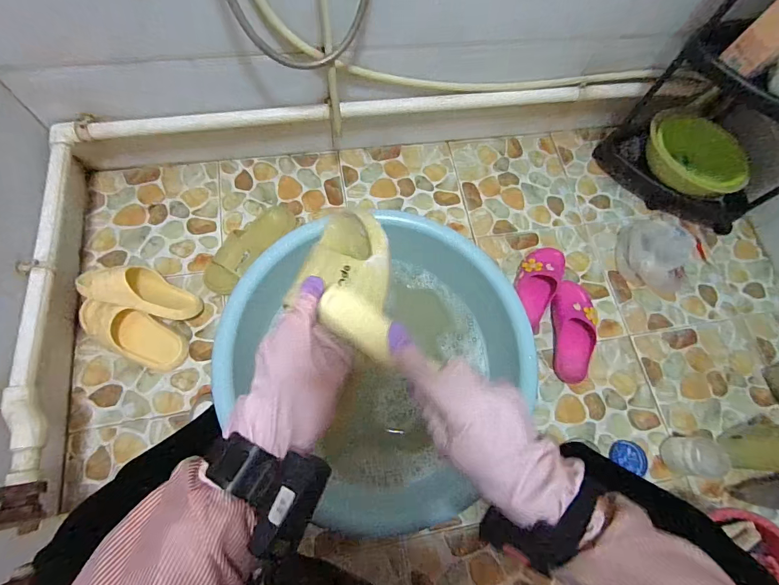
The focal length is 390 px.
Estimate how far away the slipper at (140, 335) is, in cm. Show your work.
Edge pixels: (79, 308), (184, 359)
Real size across the line of sight ≈ 24.9 cm
Size in the image = √((184 - 79)² + (359 - 308)²) = 117 px
Distance = focal length × real size / size in the image = 390 × 24.9 / 117 = 83.0 cm
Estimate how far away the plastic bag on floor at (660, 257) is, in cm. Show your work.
Edge pixels: (617, 234), (689, 282)
Real size across the line of sight ≈ 21.6 cm
Size in the image = √((689 - 617)² + (282 - 234)²) = 87 px
Distance = focal length × real size / size in the image = 390 × 21.6 / 87 = 96.8 cm
